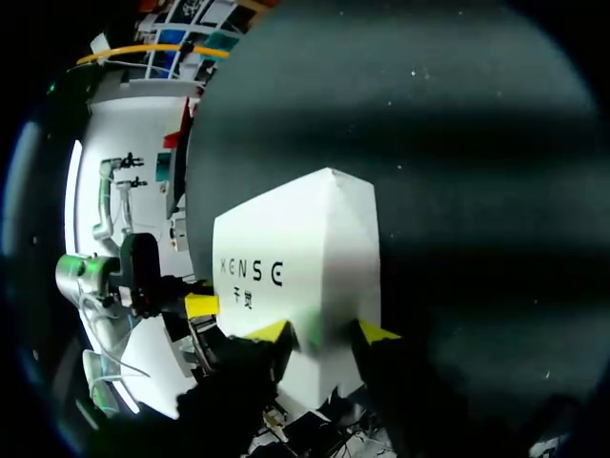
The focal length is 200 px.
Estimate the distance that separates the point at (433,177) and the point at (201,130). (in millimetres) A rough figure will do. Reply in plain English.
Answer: It comes to 620 mm.
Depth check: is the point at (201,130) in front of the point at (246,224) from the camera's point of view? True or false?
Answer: False
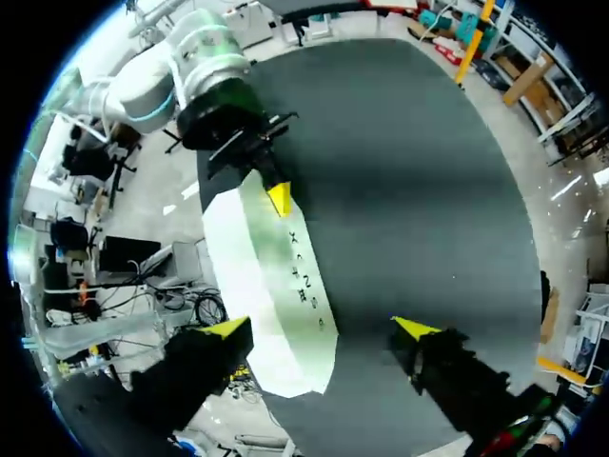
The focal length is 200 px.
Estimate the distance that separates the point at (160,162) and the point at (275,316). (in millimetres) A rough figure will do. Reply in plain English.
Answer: It comes to 2194 mm.
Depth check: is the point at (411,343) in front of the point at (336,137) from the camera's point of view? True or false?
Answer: True
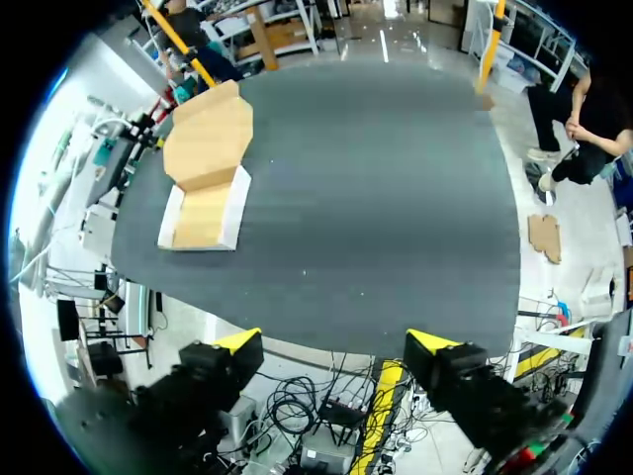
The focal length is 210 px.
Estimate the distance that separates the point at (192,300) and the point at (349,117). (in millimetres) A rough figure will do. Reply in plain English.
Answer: It comes to 469 mm.
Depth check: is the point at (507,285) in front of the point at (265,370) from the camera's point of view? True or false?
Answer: True
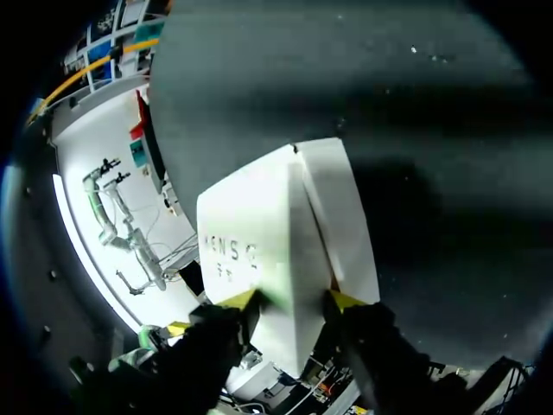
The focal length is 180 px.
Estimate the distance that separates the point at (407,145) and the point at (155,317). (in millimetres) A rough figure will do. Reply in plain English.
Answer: It comes to 3724 mm.
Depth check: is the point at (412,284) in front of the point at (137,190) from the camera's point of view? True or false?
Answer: True
